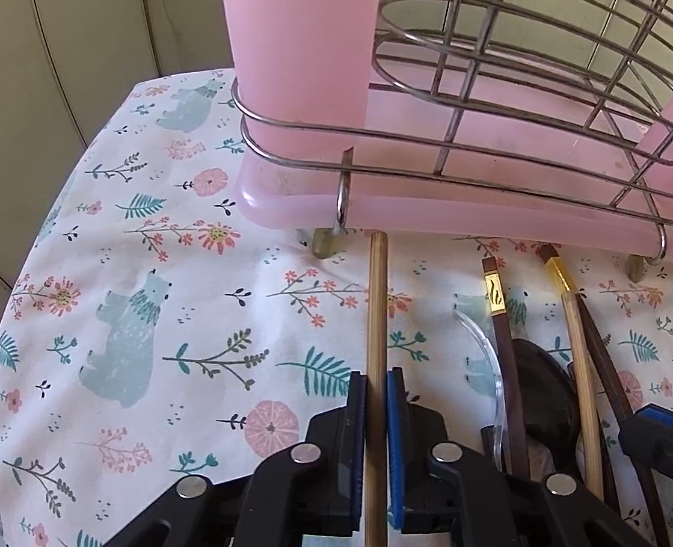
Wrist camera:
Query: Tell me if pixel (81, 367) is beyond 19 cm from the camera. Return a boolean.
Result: False
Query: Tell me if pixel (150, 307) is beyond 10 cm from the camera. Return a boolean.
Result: True
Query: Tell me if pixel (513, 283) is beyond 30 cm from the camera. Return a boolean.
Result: False
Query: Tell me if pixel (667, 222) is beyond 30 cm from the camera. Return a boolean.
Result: False
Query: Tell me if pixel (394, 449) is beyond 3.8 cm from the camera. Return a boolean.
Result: True
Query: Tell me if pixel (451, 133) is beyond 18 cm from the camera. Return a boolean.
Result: False
